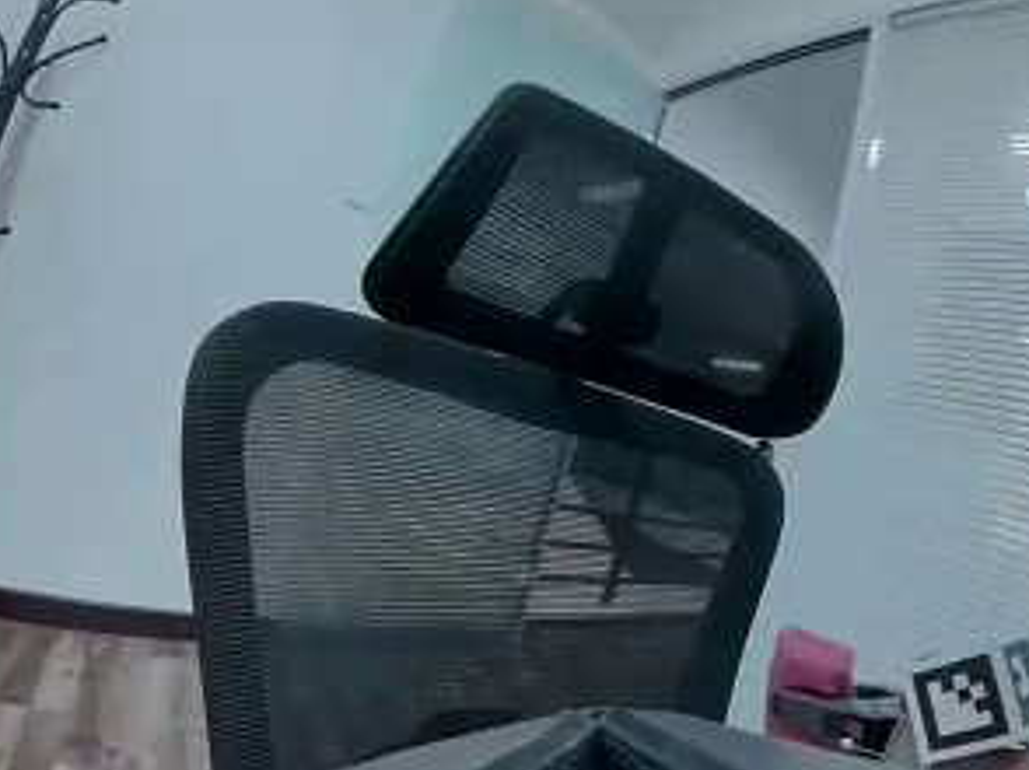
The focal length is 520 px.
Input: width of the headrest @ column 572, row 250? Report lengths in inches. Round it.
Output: 7 inches
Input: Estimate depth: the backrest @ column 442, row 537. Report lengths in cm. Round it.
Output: 37 centimeters
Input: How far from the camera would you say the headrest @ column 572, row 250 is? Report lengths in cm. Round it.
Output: 34 centimeters
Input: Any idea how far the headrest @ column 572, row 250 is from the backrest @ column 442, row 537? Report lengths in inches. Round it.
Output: 9 inches
